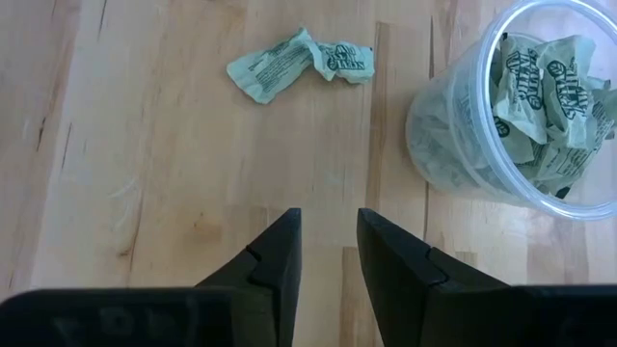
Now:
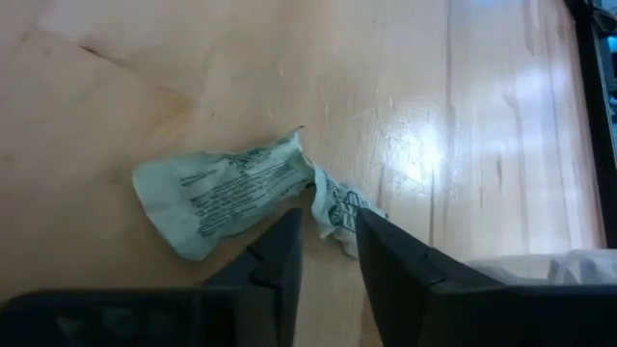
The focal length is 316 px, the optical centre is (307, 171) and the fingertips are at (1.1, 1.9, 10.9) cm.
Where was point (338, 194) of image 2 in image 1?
[330, 51]
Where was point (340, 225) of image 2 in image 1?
[337, 68]
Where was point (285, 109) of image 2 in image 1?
[297, 3]
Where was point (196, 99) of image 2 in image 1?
[245, 7]
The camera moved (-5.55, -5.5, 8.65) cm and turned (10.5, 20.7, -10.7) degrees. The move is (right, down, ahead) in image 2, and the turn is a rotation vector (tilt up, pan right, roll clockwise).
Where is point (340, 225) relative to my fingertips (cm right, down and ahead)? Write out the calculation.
Same point in image 1: (337, 68)
Lens distortion: small
Corrected for the turn = (337, 68) rotated by (-10.5, -20.7, 10.7) degrees = (235, 124)
Shift in x = 235 - 340 = -105 px
Pixels from centre = 235 - 307 = -72 px
Depth = (focal length · move right - pixels from centre · move ahead) / shift = (316 · (-5.55) - (-72) · 8.65) / (-105) = (-1753.8 - (-622.8)) / (-105) = -1131 / (-105) = 10.8 cm
Right of the camera = (x - centre x) · depth / focal length = (340 - 307) · 10.8 / 316 = 1.1 cm
Down from the camera = (y - centre y) · depth / focal length = (225 - 171) · 10.8 / 316 = 1.8 cm
From the fingertips = (right, down, depth) - fingertips = (1.1, 1.8, 10.8) - (1.1, 1.9, 10.9) = (0.0, -0.1, -0.1) cm
Would the fingertips close on that exact spot? yes
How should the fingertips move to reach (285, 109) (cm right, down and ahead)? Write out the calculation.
Same point in image 1: (297, 3)
Lens distortion: small
Corrected for the turn = (297, 3) rotated by (-10.5, -20.7, 10.7) degrees = (209, 54)
Shift in x = 209 - 285 = -76 px
Pixels from centre = 209 - 307 = -98 px
Depth = (focal length · move right - pixels from centre · move ahead) / shift = (316 · (-5.55) - (-98) · 8.65) / (-76) = (-1753.8 - (-847.7)) / (-76) = -906.1 / (-76) = 11.9 cm
Right of the camera = (x - centre x) · depth / focal length = (285 - 307) · 11.9 / 316 = -0.8 cm
Down from the camera = (y - centre y) · depth / focal length = (109 - 171) · 11.9 / 316 = -2.3 cm
From the fingertips = (right, down, depth) - fingertips = (-0.8, -2.3, 11.9) - (1.1, 1.9, 10.9) = (-1.9, -4.2, 1.0) cm
Would the fingertips close on that exact spot? no
